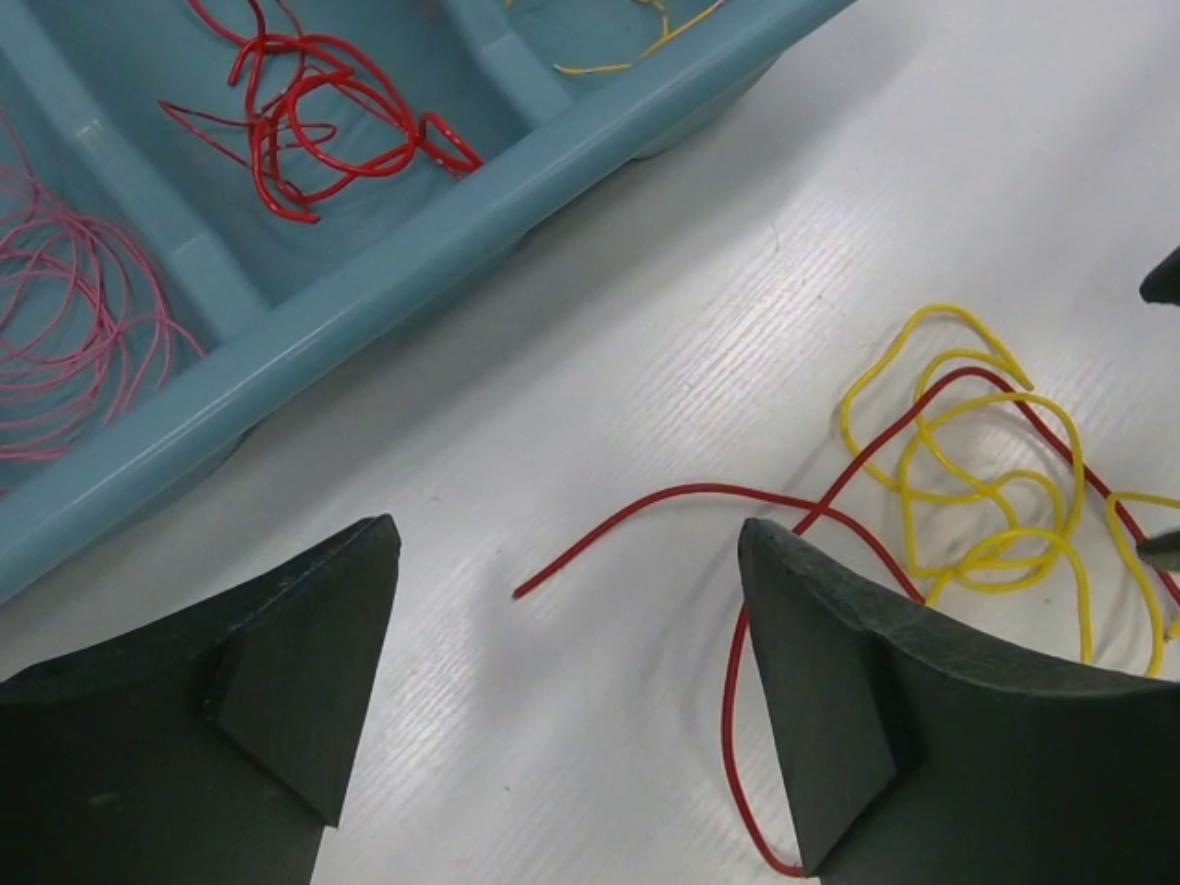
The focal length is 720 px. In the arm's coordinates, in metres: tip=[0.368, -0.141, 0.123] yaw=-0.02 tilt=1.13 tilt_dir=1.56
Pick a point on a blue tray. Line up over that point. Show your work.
Blue tray: pixel (93, 56)
Going straight down, the gripper lands at: (586, 573)
Offset right in the image ≈ -0.163 m
Offset up in the image ≈ 0.167 m
Image right, in the arm's axes = (cos(yaw), sin(yaw)) = (cos(-0.02), sin(-0.02)) = (1.000, -0.020)
Image up, in the arm's axes = (-sin(yaw), cos(yaw)) = (0.020, 1.000)
Move = offset right × image right + offset up × image up = -0.163 × (1.000, -0.020) + 0.167 × (0.020, 1.000) = (-0.160, 0.170) m
Goal = tip + move = (0.368, -0.141) + (-0.160, 0.170) = (0.208, 0.029) m
Distance to move = √((-0.160)² + 0.170²) = 0.233 m
Already lined up (within 0.02 m)? 0.233 ≥ 0.02, so no
